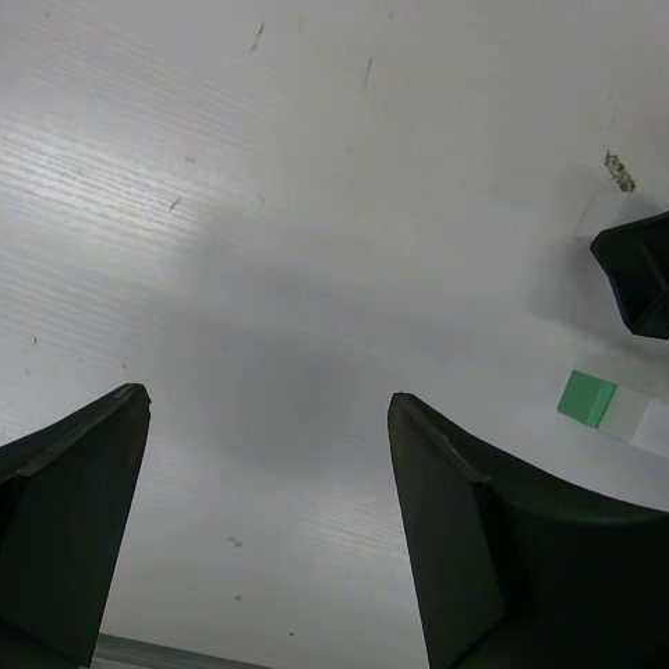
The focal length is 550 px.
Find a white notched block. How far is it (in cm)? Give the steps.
Pixel: (654, 425)
Edge pixels: (644, 449), (664, 403)
Apparent size = √((664 − 644)² + (449 − 403)²) = 50 px
Real size ≈ 2.8 cm
Distance = focal length × real size ÷ apparent size = 550 × 2.8 ÷ 50 = 30.8 cm
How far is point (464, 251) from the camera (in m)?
0.337
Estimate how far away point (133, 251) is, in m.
0.308
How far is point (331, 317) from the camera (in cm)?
33.2
